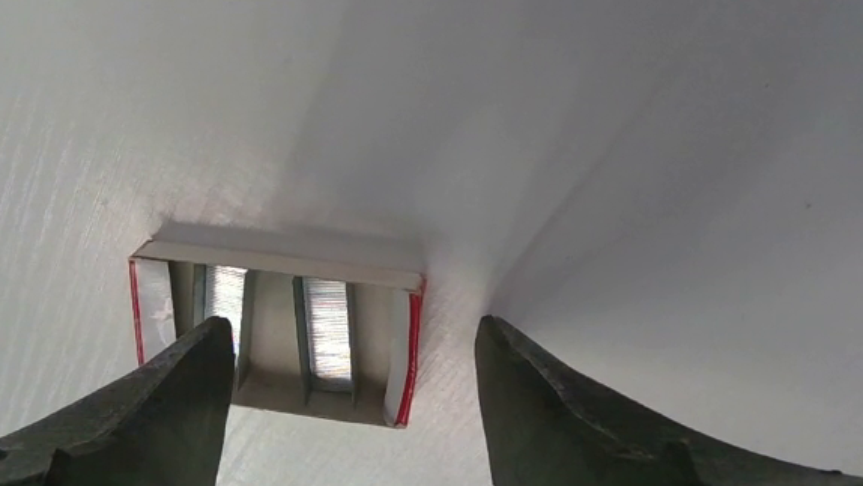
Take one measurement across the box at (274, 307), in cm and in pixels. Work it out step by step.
Physical size ≈ 4.5 cm
Edge pixels: (263, 408), (282, 234)
Apparent size = √((282 - 263)² + (408 - 234)²) = 175 px
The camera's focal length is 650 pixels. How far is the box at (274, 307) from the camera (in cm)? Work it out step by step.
Distance = focal length × physical size / apparent size = 650 × 4.5 / 175 = 16.7 cm
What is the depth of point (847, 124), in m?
0.12
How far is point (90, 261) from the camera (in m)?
0.16
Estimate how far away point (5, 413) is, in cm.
19.1
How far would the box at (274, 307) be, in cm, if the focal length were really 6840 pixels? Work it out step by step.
Distance = focal length × physical size / apparent size = 6840 × 4.5 / 175 = 175.9 cm
